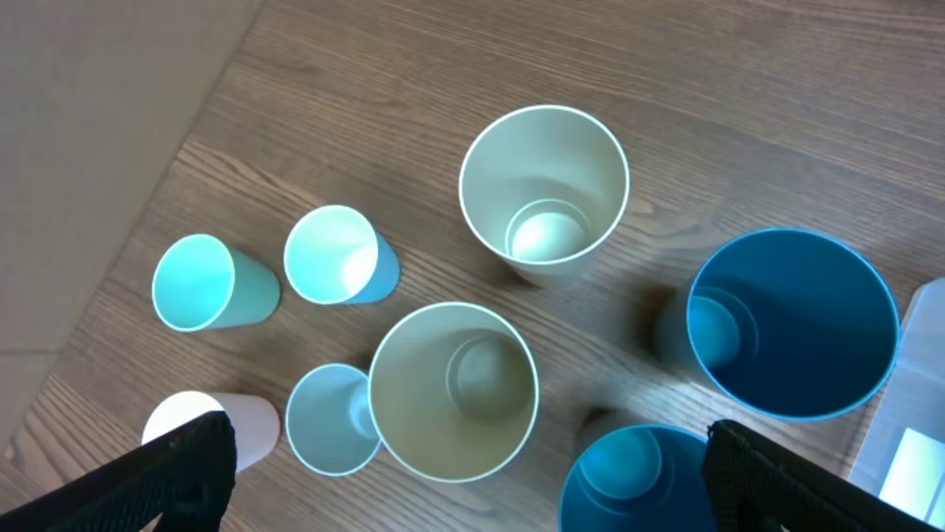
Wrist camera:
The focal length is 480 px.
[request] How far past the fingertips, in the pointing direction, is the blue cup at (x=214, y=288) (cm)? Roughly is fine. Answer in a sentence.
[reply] That'd be 32 cm.
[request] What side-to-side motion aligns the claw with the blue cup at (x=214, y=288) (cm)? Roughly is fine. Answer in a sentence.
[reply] It's 24 cm left.
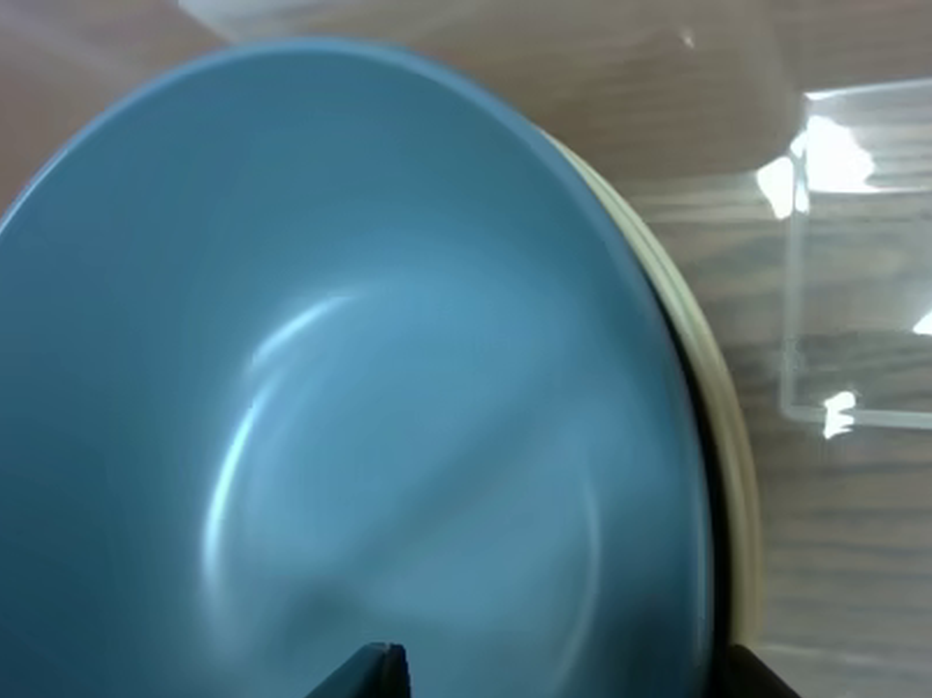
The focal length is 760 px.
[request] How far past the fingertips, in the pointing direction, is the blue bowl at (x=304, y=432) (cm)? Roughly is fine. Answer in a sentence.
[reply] That'd be 9 cm.
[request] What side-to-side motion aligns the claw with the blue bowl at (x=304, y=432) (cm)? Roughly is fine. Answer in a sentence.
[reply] It's 6 cm left.
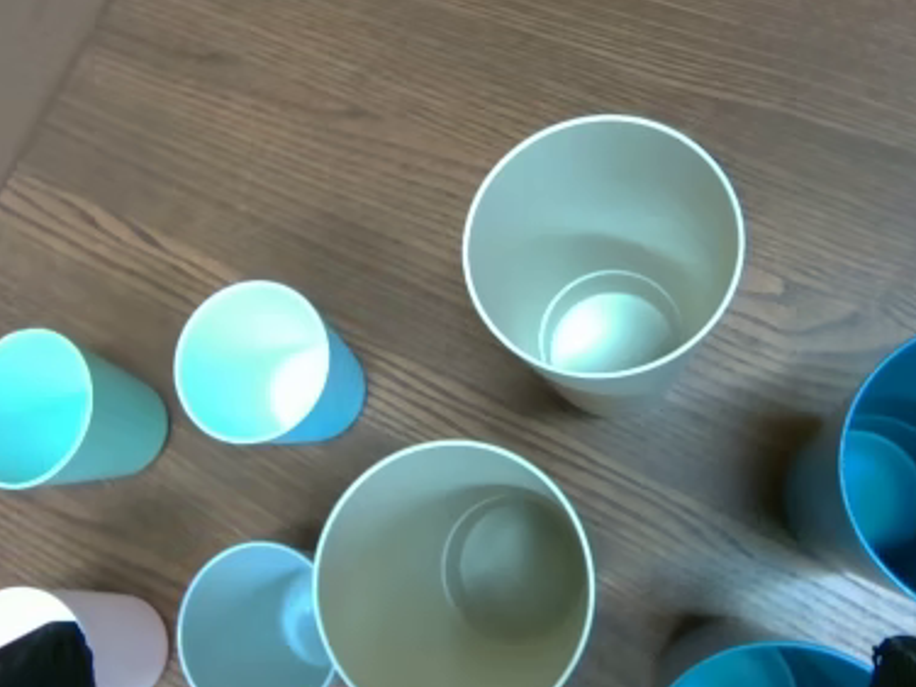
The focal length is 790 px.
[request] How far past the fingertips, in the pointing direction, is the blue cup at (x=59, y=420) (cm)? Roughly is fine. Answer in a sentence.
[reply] That'd be 32 cm.
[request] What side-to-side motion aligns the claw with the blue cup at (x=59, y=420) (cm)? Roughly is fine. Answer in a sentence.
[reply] It's 24 cm left.
